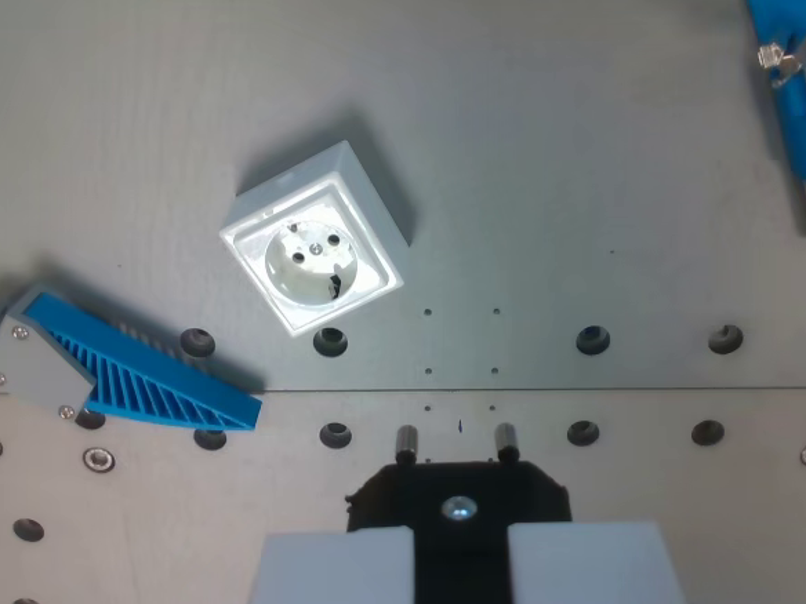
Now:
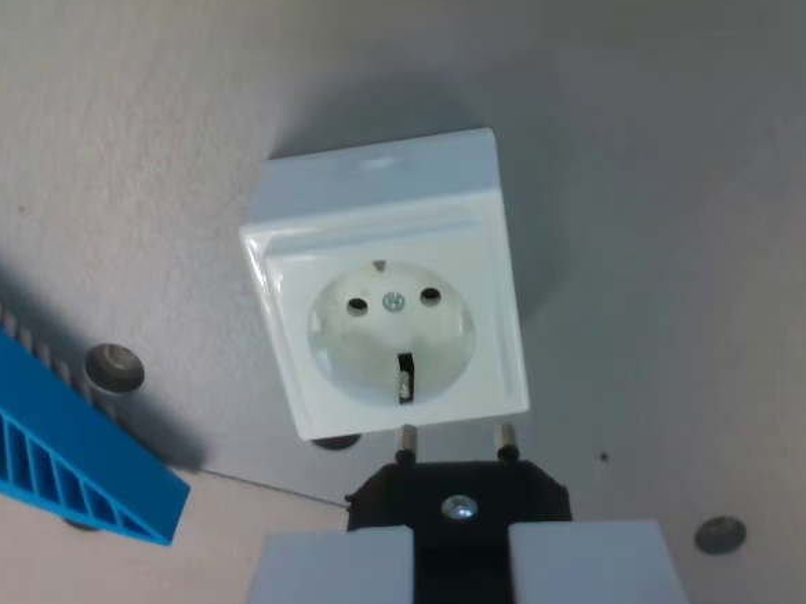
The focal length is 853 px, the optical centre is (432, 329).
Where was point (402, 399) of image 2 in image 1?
[333, 297]
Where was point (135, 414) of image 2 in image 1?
[218, 367]
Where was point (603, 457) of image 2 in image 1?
[497, 312]
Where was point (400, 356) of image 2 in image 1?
[332, 278]
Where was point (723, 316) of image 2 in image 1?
[525, 202]
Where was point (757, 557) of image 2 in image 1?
[626, 349]
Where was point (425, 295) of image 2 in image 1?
[331, 240]
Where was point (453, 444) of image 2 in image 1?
[403, 331]
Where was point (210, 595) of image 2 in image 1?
[300, 473]
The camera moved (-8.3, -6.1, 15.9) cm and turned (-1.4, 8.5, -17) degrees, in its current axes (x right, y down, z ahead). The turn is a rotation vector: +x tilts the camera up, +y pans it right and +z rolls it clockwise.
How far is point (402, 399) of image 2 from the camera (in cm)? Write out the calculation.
Match in image 1: (333, 297)
Lens distortion: small
Without the rotation = (333, 297) rotated by (1.4, -8.5, 17) degrees = (221, 228)
Shift in x = 221 − 402 = -181 px
Pixels from centre = 221 − 432 = -211 px
Depth = (focal length × move right − pixels from centre × move ahead) ÷ shift = (853 × (-8.3) − (-211) × 15.9) ÷ (-181) = (-7079.9 − (-3354.9)) ÷ (-181) = -3725 ÷ (-181) = 20.6 cm
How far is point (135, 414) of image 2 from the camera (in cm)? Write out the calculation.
Match in image 1: (218, 367)
Lens distortion: small
Without the rotation = (218, 367) rotated by (1.4, -8.5, 17) degrees = (80, 261)
Shift in y = 261 − 414 = -153 px
Pixels from centre = 261 − 329 = -68 px
Depth = (focal length × move down − pixels from centre × move ahead) ÷ shift = (853 × (-6.1) − (-68) × 15.9) ÷ (-153) = (-5203.3 − (-1081.2)) ÷ (-153) = -4122.1 ÷ (-153) = 26.9 cm
